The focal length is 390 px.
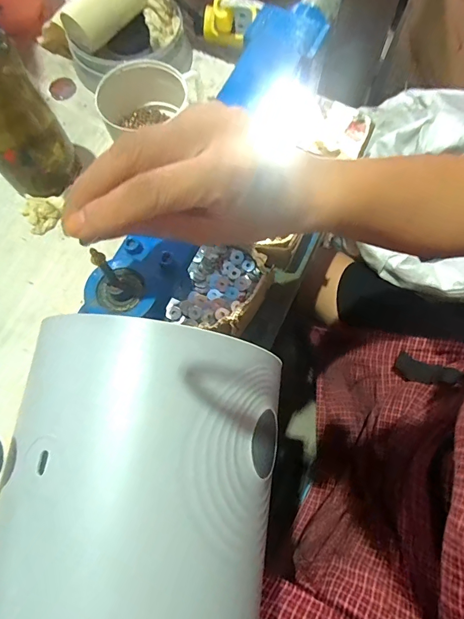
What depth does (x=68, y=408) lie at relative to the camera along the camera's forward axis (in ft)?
0.641

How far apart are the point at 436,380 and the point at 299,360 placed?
61.5 centimetres

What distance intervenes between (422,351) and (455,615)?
36.2 centimetres

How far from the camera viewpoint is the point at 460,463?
0.931 ft

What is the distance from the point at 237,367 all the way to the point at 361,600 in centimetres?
33.2

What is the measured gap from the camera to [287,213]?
9.33 inches

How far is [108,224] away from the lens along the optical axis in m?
0.190

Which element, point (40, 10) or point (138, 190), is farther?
point (40, 10)

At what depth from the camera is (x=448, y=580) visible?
0.248 meters

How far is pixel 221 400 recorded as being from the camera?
20.4 centimetres

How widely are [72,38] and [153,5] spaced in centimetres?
12.1

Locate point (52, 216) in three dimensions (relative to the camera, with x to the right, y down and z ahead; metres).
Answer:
(-0.225, -0.117, 0.507)

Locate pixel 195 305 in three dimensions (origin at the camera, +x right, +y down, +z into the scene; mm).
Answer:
(-39, -4, 428)

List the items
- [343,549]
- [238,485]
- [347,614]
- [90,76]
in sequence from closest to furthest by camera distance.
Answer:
[238,485] → [347,614] → [343,549] → [90,76]

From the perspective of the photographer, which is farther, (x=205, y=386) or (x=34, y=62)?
(x=34, y=62)

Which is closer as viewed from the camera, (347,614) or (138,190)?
(138,190)

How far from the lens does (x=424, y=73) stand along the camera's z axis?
1.119 metres

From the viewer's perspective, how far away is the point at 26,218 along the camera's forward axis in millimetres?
517

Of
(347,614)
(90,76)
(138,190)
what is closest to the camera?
(138,190)

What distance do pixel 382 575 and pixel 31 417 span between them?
39.9 centimetres

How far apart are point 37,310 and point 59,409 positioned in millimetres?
328

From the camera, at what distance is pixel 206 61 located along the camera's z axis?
2.023 feet

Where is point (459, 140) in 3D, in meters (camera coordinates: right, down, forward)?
(0.372, -0.274, 0.625)
